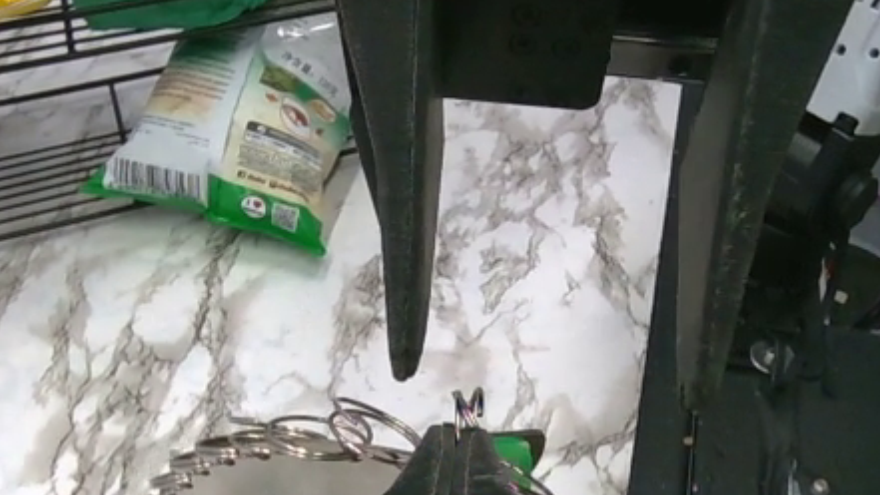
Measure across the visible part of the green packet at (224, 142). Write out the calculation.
Physical span ≈ 13.9 cm
Edges: (205, 213), (255, 28)
Span in the image = √((255 − 205)² + (213 − 28)²) = 192 px
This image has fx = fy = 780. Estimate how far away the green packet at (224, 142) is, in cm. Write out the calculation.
Distance = focal length × physical span / span in the image = 780 × 13.9 / 192 = 56.5 cm
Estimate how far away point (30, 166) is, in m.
0.649
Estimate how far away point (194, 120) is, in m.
0.550
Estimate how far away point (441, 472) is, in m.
0.119
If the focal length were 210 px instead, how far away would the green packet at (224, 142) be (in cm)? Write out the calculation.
Distance = focal length × physical span / span in the image = 210 × 13.9 / 192 = 15.2 cm
